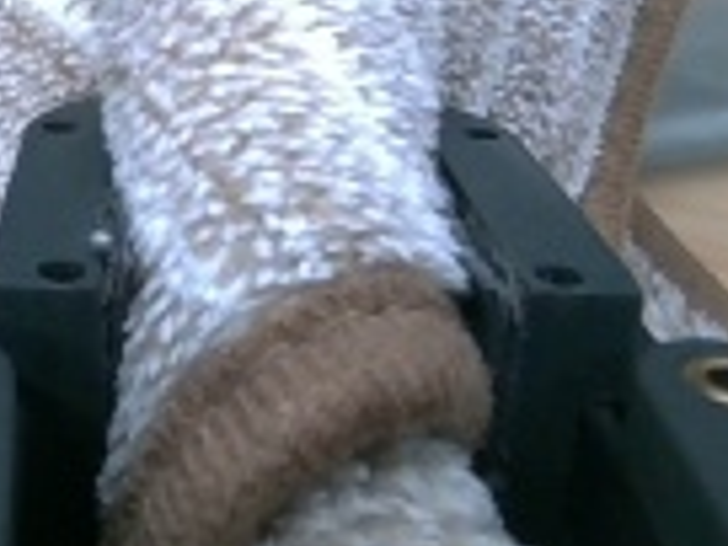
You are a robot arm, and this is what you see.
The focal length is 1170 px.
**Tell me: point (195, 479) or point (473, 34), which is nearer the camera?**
Point (195, 479).

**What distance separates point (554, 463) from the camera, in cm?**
Around 8.4 centimetres.

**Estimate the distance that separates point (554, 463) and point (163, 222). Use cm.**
Around 3.3 centimetres.

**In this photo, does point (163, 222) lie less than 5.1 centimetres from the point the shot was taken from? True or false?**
False.

